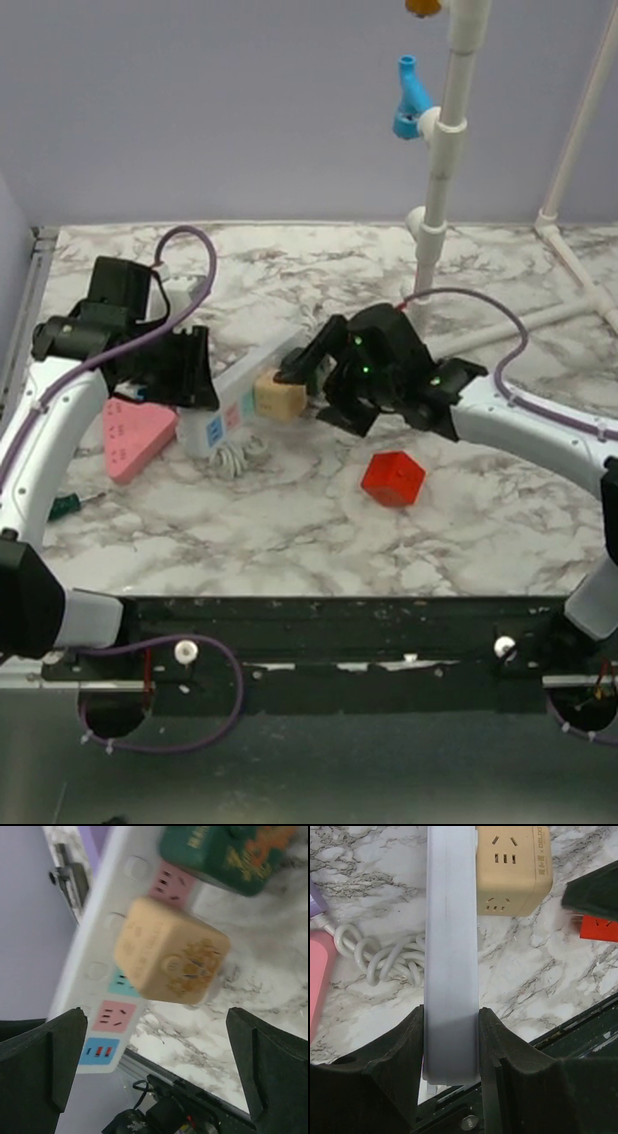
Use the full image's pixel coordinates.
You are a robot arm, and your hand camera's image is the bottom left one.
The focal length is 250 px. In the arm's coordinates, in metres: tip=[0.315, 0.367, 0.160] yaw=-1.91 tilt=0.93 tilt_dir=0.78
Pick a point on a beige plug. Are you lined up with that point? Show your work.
Beige plug: at (171, 951)
Spot straight below the gripper: (280, 952)
Gap right in the picture: about -0.013 m
Gap up in the picture: about 0.029 m
Picture right, in the arm's axes = (cos(yaw), sin(yaw)) = (cos(-1.91), sin(-1.91)) = (-0.333, -0.943)
Picture up, in the arm's axes = (-sin(yaw), cos(yaw)) = (0.943, -0.333)
Move = gap right * picture right + gap up * picture up = -0.013 * (-0.333, -0.943) + 0.029 * (0.943, -0.333) = (0.032, 0.003) m
Goal = tip + move = (0.315, 0.367) + (0.032, 0.003) = (0.347, 0.370) m
Length of the move = sqrt(0.032^2 + 0.003^2) = 0.032 m
Lined up (within 0.02 m)? 0.032 >= 0.02, so no
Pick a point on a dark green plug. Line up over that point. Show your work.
Dark green plug: at (228, 851)
Spot straight below the gripper: (280, 952)
Gap right in the picture: about 0.001 m
Gap up in the picture: about 0.084 m
Picture right, in the arm's axes = (cos(yaw), sin(yaw)) = (cos(-1.91), sin(-1.91)) = (-0.333, -0.943)
Picture up, in the arm's axes = (-sin(yaw), cos(yaw)) = (0.943, -0.333)
Move = gap right * picture right + gap up * picture up = 0.001 * (-0.333, -0.943) + 0.084 * (0.943, -0.333) = (0.079, -0.029) m
Goal = tip + move = (0.315, 0.367) + (0.079, -0.029) = (0.394, 0.338) m
Length of the move = sqrt(0.079^2 + (-0.029)^2) = 0.084 m
Lined up before the move (within 0.02 m)? 0.084 >= 0.02, so no
